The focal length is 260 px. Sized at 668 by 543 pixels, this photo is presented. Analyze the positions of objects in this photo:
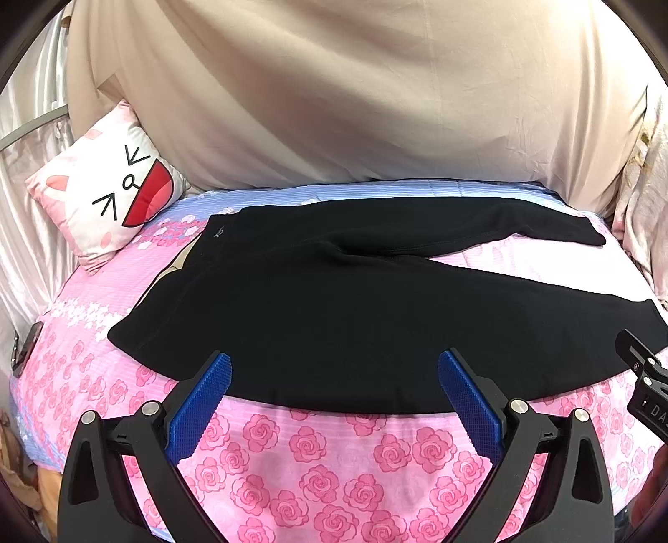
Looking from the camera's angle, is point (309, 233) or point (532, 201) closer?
point (309, 233)

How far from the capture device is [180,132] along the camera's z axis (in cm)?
44.9

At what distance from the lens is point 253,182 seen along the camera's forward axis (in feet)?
1.831

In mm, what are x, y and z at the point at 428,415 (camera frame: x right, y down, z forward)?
(79, 112, 182)

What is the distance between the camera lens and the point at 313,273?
0.308 metres

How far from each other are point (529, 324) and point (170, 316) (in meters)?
0.432

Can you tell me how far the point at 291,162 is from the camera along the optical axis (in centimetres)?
50.5

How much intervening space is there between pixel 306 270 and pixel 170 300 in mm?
189

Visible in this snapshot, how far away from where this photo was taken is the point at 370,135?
413mm

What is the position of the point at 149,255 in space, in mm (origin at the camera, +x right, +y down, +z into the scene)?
(-371, -51, 420)

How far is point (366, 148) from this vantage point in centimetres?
44.7

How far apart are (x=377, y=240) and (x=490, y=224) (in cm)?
20.7

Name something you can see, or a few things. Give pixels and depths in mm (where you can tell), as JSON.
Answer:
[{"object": "pants", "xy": [334, 309], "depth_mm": 272}, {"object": "cat-face pillow", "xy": [108, 196]}, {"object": "rose-print bed", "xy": [334, 460], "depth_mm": 163}]

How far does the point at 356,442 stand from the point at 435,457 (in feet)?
0.214

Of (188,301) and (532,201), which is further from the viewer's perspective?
(532,201)

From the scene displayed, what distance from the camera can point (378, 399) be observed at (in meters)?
0.197

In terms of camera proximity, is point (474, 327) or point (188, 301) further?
point (188, 301)

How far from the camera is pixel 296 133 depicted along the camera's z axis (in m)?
0.444
